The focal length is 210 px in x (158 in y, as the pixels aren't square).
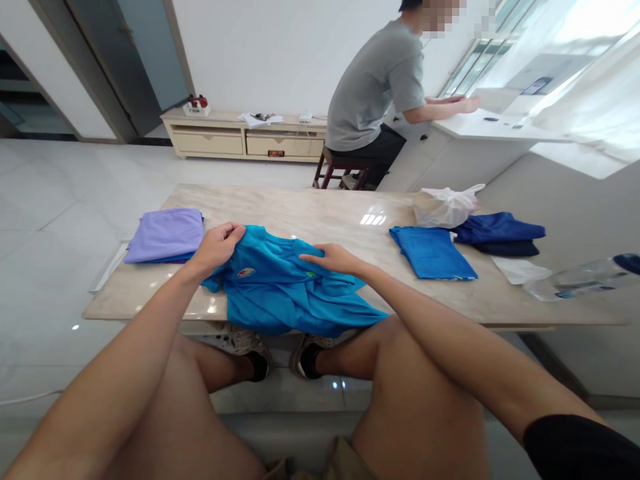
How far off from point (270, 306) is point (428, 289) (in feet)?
1.403

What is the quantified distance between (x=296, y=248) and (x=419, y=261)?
1.250 ft

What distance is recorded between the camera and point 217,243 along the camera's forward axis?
32.2 centimetres

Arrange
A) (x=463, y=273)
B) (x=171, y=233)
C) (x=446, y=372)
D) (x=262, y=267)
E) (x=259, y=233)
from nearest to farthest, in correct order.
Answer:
(x=446, y=372), (x=259, y=233), (x=262, y=267), (x=171, y=233), (x=463, y=273)

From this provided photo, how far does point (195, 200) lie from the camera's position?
728 millimetres

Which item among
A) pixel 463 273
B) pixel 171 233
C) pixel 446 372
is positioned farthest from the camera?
pixel 463 273

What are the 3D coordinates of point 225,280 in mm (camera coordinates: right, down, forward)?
(-235, 133, 480)

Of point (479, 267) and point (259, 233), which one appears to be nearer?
point (259, 233)

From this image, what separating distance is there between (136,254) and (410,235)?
2.666 feet

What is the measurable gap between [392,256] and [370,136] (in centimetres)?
89.7

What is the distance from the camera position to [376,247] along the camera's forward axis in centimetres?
71.2

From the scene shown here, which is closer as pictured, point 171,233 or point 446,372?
point 446,372

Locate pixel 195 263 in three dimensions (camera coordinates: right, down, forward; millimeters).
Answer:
(-193, 49, 291)

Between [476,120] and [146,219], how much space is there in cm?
151.5

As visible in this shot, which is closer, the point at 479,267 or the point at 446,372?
the point at 446,372

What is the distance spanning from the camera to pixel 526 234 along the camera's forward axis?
79.2 cm

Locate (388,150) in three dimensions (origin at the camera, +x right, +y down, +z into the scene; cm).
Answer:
(37.4, -68.2, 129.0)

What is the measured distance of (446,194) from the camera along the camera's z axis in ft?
2.512

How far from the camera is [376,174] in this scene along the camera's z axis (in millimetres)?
1480

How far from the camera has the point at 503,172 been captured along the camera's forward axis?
1100 millimetres

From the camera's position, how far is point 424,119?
1015mm

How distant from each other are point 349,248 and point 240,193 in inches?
20.40

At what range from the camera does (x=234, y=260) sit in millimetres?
395
